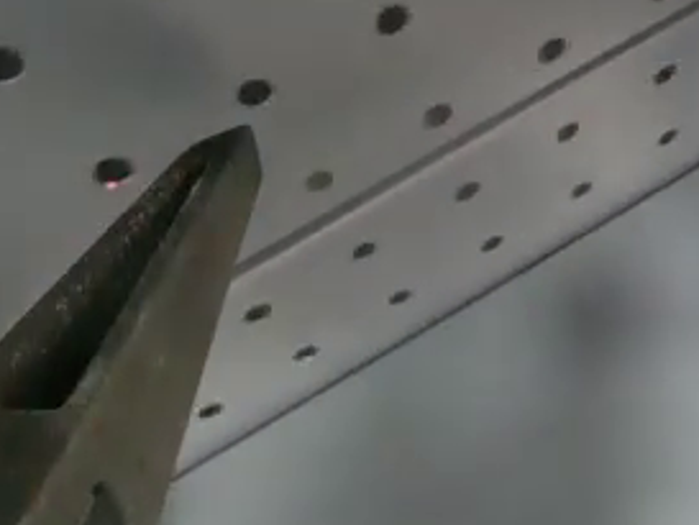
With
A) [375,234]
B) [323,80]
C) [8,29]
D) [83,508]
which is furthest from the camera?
[375,234]

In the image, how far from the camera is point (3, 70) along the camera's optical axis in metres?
0.121

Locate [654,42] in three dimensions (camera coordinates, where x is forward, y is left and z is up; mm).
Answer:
(162, -62, 45)

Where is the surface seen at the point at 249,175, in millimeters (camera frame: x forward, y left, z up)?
(130, 14, 13)

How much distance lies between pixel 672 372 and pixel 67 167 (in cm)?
13.1

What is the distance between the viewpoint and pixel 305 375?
0.197 meters

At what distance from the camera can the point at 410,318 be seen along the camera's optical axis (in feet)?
0.648

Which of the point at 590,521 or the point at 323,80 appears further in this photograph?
the point at 590,521

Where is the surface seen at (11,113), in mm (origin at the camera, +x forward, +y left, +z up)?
(126, 45, 21)

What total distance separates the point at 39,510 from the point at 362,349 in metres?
0.125

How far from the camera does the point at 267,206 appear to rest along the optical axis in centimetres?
15.8

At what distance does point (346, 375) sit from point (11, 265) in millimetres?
81

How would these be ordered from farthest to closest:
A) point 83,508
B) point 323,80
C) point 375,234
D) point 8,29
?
1. point 375,234
2. point 323,80
3. point 8,29
4. point 83,508

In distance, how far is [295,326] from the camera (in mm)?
184

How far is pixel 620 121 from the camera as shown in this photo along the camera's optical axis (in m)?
0.176

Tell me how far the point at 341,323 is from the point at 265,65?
71 mm

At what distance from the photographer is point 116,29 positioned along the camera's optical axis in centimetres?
12.2

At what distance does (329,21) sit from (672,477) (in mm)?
120

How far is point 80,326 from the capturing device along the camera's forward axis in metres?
0.096

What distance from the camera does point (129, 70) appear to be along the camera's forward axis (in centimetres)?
12.7

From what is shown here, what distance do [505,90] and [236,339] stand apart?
0.241ft

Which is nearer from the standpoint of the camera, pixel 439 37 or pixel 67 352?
pixel 67 352
